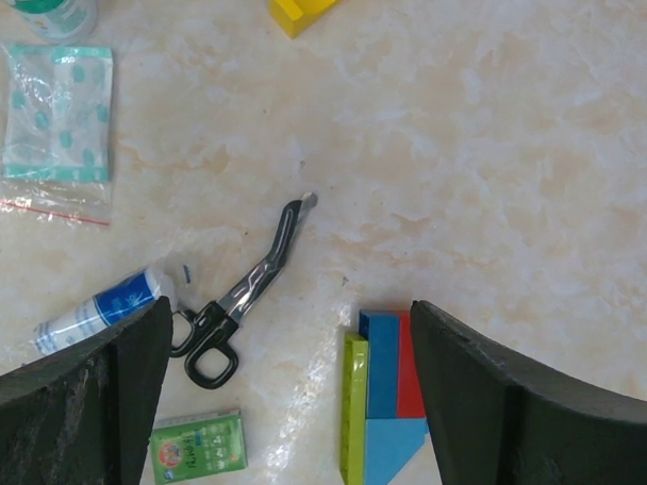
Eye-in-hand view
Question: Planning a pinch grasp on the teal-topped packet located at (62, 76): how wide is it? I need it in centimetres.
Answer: around 6.4 centimetres

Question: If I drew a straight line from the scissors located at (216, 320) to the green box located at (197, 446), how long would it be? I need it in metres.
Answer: around 0.079 metres

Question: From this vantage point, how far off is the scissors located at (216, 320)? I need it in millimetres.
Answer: around 305 millimetres

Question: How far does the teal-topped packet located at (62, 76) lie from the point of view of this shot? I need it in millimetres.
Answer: around 299 millimetres

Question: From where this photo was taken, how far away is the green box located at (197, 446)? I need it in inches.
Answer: around 11.4 inches

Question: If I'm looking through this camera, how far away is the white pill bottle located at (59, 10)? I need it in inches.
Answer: around 10.6 inches

